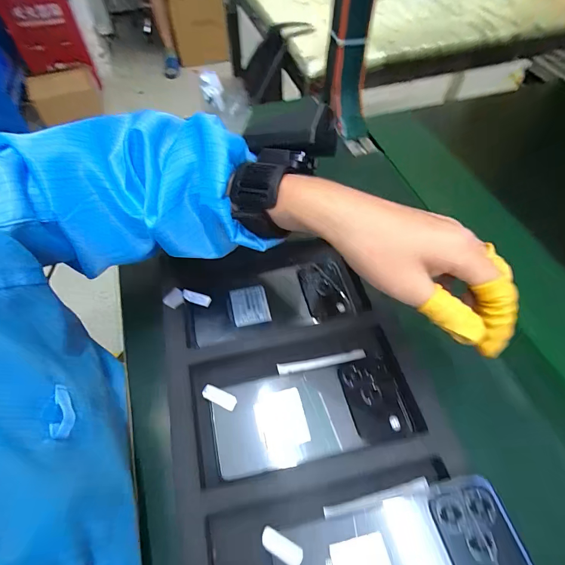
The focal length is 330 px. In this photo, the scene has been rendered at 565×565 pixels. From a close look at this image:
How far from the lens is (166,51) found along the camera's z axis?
7.003 feet

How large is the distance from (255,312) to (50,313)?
173mm

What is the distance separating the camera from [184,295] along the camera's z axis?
13.34 inches

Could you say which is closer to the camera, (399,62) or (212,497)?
(212,497)

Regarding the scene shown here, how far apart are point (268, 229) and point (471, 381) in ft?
0.715

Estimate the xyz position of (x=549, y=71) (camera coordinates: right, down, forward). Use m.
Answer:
(0.544, -0.428, 0.735)

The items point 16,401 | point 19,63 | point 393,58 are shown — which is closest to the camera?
point 16,401

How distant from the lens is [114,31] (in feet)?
6.517

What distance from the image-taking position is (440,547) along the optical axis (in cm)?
21.3

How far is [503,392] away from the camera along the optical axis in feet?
0.929

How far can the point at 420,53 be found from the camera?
642 mm

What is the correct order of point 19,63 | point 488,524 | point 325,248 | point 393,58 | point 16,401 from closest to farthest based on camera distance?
1. point 16,401
2. point 488,524
3. point 325,248
4. point 393,58
5. point 19,63

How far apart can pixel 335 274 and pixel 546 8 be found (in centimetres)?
74.2

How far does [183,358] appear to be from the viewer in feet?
0.958

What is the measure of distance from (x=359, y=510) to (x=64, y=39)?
7.269ft

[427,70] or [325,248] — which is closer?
[325,248]

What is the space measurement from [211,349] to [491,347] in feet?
0.711

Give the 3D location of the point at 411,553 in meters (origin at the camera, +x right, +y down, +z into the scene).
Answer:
(0.085, 0.180, 0.212)

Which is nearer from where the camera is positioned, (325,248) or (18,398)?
(18,398)

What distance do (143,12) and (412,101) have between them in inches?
91.42

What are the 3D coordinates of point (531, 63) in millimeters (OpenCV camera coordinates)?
(502, -440, 729)

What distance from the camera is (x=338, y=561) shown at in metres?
0.214

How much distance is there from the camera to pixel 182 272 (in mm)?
381
